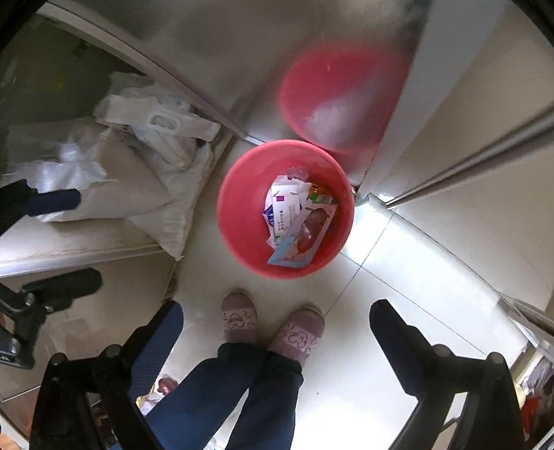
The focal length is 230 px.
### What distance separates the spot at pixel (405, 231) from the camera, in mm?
546

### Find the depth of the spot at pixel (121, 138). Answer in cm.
36.3

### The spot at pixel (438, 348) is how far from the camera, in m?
0.065

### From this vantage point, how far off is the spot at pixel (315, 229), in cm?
50.4

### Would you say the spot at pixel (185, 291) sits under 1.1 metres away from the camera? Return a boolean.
true

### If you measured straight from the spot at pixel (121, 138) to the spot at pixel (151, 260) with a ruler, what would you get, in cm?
33.7

